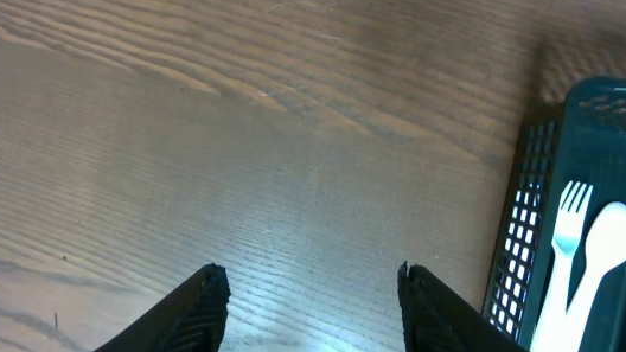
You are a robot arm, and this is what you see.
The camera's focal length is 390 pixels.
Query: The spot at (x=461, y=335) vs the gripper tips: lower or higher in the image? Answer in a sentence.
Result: The spot at (x=461, y=335) is lower in the image.
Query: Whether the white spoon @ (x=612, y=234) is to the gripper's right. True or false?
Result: True.
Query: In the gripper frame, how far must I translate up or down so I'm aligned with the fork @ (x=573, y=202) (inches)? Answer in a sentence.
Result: The up/down move of the end effector in its own frame that lines it up with the fork @ (x=573, y=202) is 3.8 in down.
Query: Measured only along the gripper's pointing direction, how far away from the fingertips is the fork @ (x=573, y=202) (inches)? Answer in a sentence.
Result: Only counting the approach direction, the fork @ (x=573, y=202) is forward of the fingertip plane by 7.2 in.
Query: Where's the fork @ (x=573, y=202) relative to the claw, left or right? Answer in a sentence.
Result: Relative to my fingers, the fork @ (x=573, y=202) is on my right.
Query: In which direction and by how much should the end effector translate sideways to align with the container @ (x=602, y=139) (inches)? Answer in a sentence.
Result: I need to move sideways to line up with the container @ (x=602, y=139), and the move is 9.1 in to the right.
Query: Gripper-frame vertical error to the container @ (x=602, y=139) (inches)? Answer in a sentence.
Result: The up/down offset of the container @ (x=602, y=139) from the tool axis, in the tool frame, is 2.1 in down.
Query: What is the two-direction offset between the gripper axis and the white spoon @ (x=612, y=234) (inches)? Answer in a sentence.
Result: The sideways and vertical offset from the gripper's axis to the white spoon @ (x=612, y=234) is 9.3 in to the right and 4.6 in down.
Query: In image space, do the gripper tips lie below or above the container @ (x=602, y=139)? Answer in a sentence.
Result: In the picture, the gripper tips are below the container @ (x=602, y=139).
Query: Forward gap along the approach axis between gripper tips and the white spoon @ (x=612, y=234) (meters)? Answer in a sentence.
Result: The white spoon @ (x=612, y=234) lies ahead of the gripper tips, along the gripper axis, by 0.167 m.
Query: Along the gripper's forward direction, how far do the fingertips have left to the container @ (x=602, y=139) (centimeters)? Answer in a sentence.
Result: The approach-axis offset between the TCP and the container @ (x=602, y=139) is 20.4 cm.
